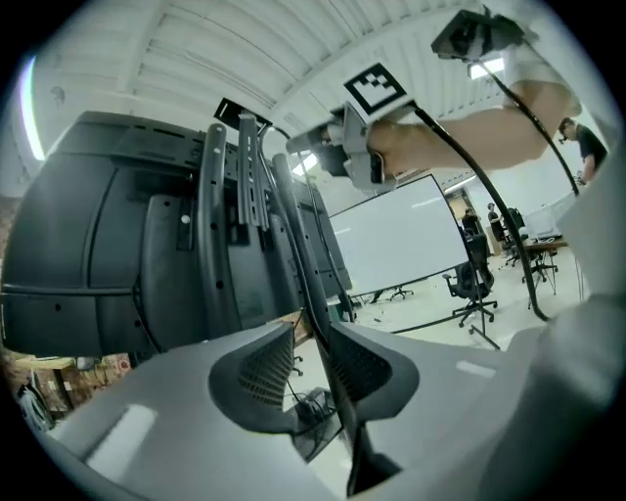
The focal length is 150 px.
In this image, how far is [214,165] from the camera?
0.224 metres

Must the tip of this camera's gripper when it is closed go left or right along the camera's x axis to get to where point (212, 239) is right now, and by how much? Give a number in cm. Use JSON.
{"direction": "left", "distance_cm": 15.1}

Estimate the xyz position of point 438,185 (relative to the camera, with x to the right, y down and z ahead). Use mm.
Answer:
(1169, -605, 1050)

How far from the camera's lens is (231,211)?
0.338 metres

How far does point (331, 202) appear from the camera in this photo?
3404 millimetres

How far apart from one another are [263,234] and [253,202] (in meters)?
0.095

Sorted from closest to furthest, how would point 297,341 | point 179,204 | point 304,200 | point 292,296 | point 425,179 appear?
point 179,204
point 292,296
point 304,200
point 425,179
point 297,341

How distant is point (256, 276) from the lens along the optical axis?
0.328m

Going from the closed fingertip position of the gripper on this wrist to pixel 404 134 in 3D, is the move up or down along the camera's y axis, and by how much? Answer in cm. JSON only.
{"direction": "up", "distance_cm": 18.0}

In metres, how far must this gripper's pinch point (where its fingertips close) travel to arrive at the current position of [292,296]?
0.292

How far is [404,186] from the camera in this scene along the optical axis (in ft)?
3.988

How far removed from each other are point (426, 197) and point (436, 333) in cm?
163.6

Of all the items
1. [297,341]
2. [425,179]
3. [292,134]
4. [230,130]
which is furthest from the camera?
[297,341]

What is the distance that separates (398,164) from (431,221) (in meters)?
1.325

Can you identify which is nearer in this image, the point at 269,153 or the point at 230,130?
the point at 230,130

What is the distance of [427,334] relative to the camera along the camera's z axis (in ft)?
4.759

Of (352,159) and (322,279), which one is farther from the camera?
(322,279)

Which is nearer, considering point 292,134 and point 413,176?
point 292,134

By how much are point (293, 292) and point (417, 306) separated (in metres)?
3.161

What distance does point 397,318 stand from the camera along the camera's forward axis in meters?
2.336

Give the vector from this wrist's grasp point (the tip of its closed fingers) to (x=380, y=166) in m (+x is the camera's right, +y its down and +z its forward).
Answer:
(0.076, -0.158, 0.050)

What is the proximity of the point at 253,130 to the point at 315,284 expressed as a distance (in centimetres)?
56.4

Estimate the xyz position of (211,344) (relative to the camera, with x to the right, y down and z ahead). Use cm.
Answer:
(-5.6, 5.2, 6.4)

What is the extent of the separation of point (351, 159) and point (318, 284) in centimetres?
25.2

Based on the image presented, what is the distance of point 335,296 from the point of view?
1.768 ft

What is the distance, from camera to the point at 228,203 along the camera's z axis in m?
0.337

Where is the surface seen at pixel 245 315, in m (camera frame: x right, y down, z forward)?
(-0.137, 0.133, 0.272)
